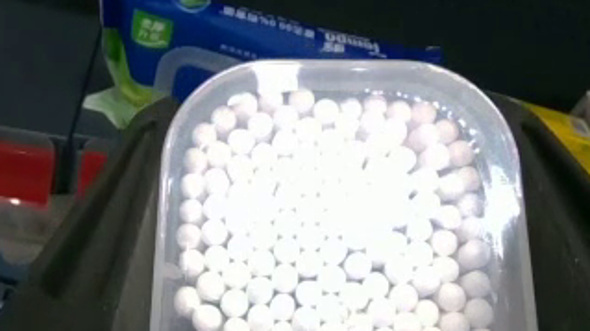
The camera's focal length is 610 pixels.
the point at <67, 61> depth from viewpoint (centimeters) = 41.8
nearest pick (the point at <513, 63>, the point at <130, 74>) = point at <130, 74>
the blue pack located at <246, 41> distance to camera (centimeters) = 32.7
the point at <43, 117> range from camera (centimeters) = 37.4
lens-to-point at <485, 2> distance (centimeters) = 66.4
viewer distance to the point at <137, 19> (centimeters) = 31.8
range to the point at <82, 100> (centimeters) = 39.7
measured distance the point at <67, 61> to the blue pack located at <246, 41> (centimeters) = 16.1
